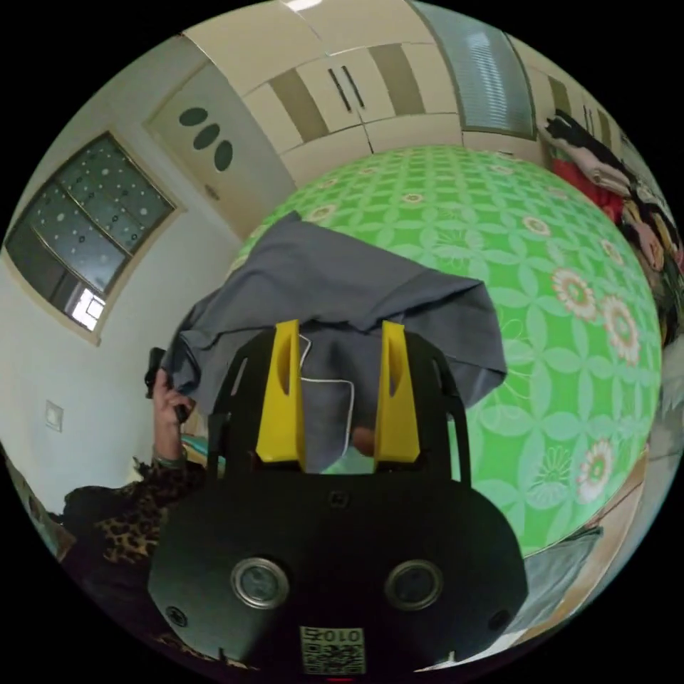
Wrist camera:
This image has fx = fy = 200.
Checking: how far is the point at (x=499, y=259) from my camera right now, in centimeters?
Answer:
Approx. 25.1 cm.
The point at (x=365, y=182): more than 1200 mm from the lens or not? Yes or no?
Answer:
No.
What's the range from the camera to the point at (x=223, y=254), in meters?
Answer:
Approx. 1.912 m.
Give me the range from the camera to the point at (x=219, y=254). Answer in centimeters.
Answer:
Approx. 187.4 cm.
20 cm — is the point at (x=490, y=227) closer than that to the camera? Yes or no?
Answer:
No.
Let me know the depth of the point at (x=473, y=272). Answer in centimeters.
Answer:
Approx. 26.0 cm.
